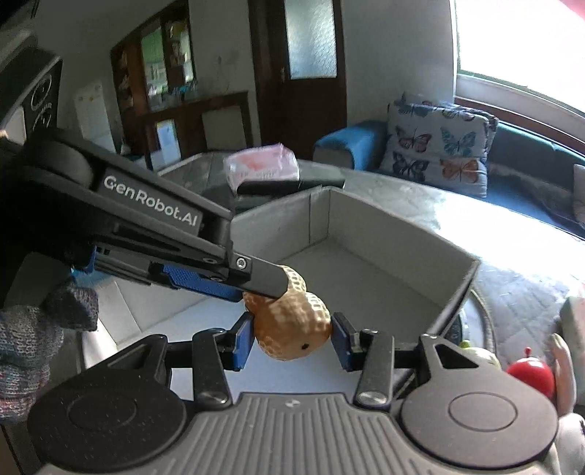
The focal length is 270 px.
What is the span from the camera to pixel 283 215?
0.278 meters

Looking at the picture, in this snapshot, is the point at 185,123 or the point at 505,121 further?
the point at 185,123

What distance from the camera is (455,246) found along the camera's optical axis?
0.674ft

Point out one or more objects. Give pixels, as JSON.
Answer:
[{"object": "red ball toy", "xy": [531, 376]}, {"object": "box", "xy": [457, 289]}]

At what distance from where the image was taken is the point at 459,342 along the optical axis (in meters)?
0.209

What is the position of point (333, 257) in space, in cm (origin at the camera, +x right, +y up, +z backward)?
(4.9, -0.5, -31.3)

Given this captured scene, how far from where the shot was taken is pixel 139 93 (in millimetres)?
3001

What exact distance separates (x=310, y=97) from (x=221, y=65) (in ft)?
3.139

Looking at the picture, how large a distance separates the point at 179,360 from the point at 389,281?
239 millimetres

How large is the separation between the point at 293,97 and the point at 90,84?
10.271 ft

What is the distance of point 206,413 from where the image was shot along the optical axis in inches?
2.01

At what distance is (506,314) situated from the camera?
22.1 centimetres

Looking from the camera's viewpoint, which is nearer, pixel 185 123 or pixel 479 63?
pixel 479 63

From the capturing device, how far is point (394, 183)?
1.594ft

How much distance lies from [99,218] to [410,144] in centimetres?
153.9

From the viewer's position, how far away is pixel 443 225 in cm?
35.8

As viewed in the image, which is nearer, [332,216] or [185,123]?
[332,216]

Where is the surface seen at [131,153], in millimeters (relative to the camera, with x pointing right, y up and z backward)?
(-2348, 1470, -3324)
